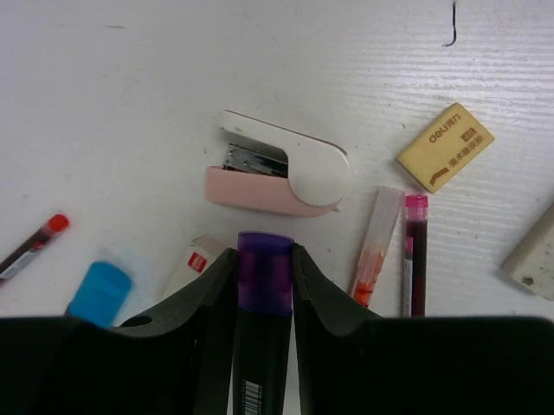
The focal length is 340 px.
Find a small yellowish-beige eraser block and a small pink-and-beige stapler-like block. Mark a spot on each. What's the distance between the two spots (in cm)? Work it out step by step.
Small yellowish-beige eraser block: at (456, 137), depth ≈ 14.0 cm
Small pink-and-beige stapler-like block: at (281, 170), depth ≈ 14.8 cm
Offset in the image plane ≈ 7.3 cm
Depth offset = 14.8 − 14.0 = 0.8 cm
Total distance = √(offset in the image plane² + depth offset²) = √(7.3² + 0.8²) = 7.3 cm
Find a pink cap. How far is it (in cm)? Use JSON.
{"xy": [414, 201], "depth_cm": 15.3}
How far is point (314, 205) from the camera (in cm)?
14.3
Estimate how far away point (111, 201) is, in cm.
19.2
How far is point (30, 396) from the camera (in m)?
0.030
